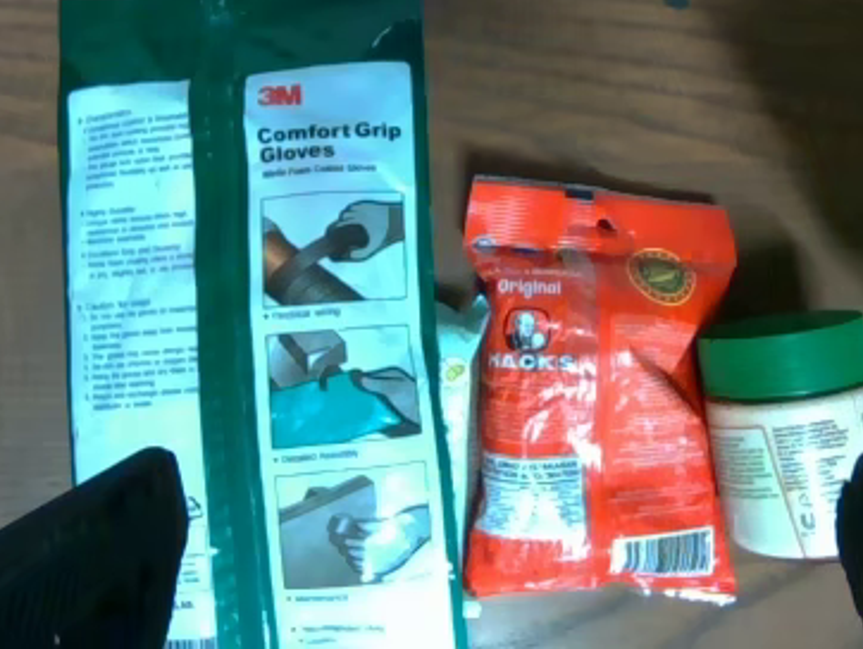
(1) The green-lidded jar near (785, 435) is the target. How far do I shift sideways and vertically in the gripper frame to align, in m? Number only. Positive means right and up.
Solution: [+0.101, -0.120]
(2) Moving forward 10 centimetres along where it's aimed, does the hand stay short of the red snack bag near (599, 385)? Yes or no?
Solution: Yes
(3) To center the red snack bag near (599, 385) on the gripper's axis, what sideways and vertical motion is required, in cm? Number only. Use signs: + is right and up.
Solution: [+3.5, -11.3]
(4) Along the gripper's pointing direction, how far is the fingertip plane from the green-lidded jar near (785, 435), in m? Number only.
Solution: 0.146
